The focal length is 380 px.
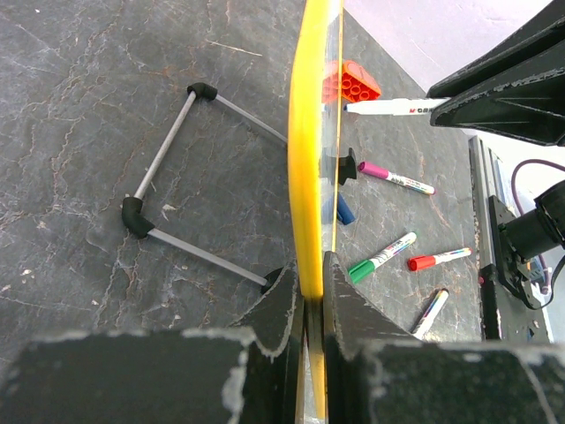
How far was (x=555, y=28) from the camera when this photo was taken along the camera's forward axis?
7.35 inches

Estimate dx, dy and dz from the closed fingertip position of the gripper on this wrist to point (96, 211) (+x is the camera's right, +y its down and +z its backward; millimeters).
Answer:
(-118, -19, -79)

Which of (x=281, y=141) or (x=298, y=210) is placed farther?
(x=281, y=141)

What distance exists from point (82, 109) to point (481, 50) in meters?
0.69

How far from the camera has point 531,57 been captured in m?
0.20

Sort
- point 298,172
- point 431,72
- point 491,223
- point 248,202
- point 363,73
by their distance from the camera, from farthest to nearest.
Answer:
point 431,72, point 491,223, point 363,73, point 248,202, point 298,172

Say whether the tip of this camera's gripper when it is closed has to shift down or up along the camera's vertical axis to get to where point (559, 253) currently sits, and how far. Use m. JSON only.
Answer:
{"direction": "down", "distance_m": 0.061}

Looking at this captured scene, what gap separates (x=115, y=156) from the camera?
253 mm

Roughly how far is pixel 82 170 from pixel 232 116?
0.14 metres

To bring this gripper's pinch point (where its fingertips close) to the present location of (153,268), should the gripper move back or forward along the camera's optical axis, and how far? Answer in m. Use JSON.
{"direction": "forward", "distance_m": 0.081}

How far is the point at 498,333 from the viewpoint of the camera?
0.41m

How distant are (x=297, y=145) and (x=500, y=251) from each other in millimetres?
529

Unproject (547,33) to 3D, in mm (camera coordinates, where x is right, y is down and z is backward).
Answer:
(141, -95, -189)

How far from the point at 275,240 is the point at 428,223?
24.2 centimetres

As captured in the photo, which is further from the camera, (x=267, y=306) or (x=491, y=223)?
(x=491, y=223)

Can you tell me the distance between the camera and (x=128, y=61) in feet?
0.99

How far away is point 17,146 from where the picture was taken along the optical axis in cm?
22.1

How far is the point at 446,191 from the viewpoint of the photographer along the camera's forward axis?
0.53 meters

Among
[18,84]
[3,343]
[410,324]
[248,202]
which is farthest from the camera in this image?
[410,324]

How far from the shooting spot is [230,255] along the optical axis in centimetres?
26.4

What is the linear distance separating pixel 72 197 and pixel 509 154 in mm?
836

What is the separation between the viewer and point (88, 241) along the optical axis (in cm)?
21.6

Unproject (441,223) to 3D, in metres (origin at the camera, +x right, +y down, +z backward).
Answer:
(0.204, 0.015, -0.472)

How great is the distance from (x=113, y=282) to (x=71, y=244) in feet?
0.09

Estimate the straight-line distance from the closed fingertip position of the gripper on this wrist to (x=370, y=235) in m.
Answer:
0.23

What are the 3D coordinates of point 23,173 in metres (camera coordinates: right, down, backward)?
(-0.136, -0.020, -0.216)

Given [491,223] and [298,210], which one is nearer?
[298,210]
